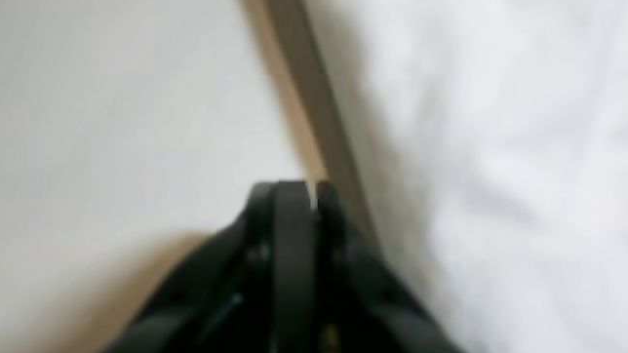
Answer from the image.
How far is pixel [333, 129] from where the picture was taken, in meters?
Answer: 0.167 meters.
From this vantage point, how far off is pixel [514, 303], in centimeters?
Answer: Maybe 16.1 centimeters.
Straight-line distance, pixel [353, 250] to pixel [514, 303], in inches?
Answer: Close to 3.4 inches.
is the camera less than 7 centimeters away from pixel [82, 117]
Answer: no
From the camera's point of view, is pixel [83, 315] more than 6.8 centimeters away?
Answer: yes
